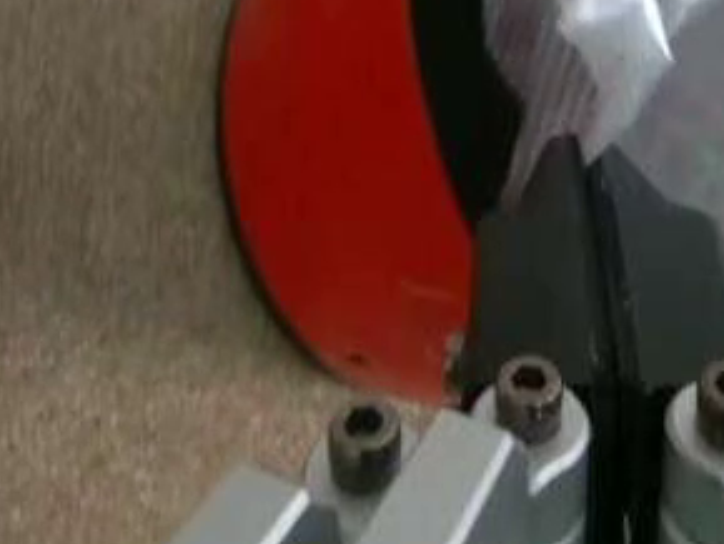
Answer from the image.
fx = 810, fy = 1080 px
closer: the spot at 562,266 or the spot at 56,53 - The spot at 562,266
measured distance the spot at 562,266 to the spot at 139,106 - 26.6 centimeters
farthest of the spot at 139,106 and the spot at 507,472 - The spot at 139,106
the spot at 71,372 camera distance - 32.2 centimeters
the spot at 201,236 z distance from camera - 35.1 centimeters
